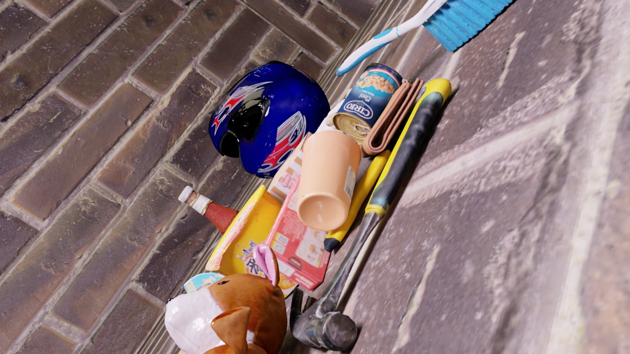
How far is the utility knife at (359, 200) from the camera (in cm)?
55.7
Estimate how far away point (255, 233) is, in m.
0.568
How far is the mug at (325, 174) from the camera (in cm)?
55.7
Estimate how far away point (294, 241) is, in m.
0.556
